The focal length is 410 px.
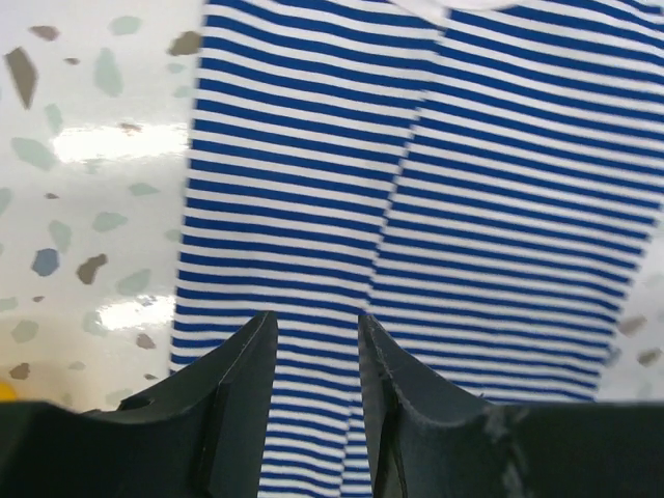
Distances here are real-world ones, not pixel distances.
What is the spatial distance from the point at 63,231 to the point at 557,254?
285 mm

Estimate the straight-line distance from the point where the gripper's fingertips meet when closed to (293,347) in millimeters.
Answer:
99

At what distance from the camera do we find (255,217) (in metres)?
0.221

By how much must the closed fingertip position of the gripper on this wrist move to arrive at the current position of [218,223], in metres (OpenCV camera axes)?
(-0.057, -0.040, 0.070)

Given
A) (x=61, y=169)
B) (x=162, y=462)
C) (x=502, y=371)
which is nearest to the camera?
(x=162, y=462)

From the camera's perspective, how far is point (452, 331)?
25.4 centimetres

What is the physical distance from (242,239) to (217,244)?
0.54 inches

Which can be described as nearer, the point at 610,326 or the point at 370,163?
the point at 370,163

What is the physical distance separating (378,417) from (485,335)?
196 mm

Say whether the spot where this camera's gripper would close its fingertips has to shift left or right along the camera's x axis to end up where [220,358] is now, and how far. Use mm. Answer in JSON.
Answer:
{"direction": "left", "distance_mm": 20}

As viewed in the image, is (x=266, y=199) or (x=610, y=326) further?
(x=610, y=326)

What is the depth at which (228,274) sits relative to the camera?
225 mm

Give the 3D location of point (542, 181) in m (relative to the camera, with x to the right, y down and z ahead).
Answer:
(0.123, -0.043, 0.243)

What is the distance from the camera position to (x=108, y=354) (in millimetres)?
223

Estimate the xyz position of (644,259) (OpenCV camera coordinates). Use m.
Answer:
(0.204, 0.005, 0.266)

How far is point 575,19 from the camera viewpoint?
0.226 m

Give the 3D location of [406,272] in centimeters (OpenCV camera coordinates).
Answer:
(4.0, 1.2, 24.1)

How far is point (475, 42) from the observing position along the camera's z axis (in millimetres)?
220

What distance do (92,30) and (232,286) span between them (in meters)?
0.142

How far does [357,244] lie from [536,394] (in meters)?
0.167

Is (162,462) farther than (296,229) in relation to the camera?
No

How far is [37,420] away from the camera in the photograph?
1.30 inches

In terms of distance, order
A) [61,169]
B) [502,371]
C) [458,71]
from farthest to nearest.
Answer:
[502,371] > [458,71] > [61,169]

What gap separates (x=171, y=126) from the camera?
0.672 ft

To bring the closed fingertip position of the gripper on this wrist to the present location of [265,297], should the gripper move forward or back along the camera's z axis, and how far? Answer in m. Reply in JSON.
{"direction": "forward", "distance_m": 0.082}

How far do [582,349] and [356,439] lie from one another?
0.541ft

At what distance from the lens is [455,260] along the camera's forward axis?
245 mm
